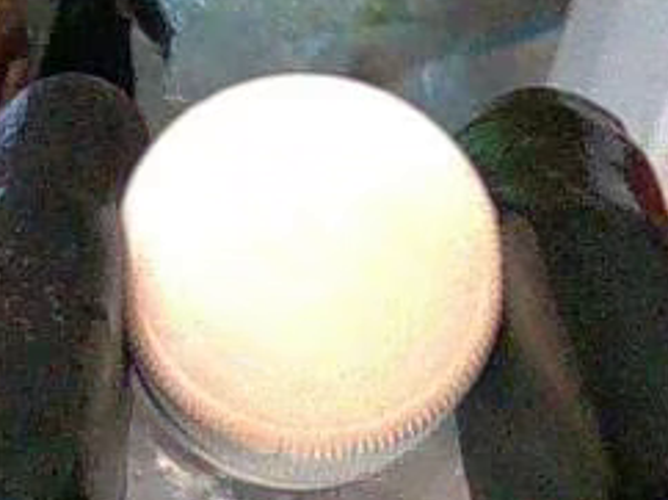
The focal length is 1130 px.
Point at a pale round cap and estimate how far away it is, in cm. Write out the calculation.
Location: (310, 230)
Endpoints: (311, 75), (311, 484)
Size in pixels = 484 - 75 = 409 px
Real size ≈ 3.0 cm
Distance from the camera = focal length * real size / size in pixels = 1130 * 3.0 / 409 = 8.3 cm
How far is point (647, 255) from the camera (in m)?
0.075
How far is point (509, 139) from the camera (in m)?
0.091
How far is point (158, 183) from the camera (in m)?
0.084
